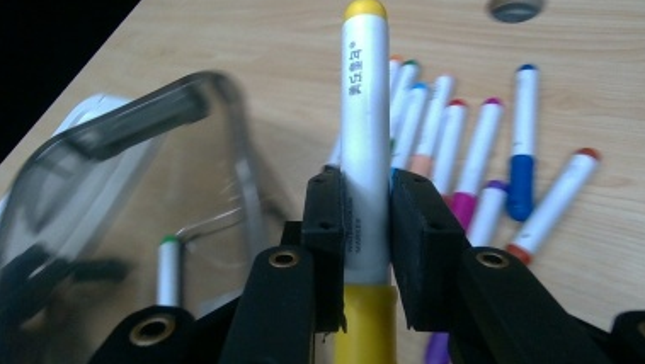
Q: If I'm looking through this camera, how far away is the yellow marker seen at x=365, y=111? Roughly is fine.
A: The yellow marker seen at x=365, y=111 sits about 11 cm away.
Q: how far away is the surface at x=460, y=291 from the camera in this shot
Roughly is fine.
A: Its depth is about 7 cm.
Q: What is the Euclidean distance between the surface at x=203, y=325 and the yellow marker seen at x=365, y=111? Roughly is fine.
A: Looks like 7 cm.
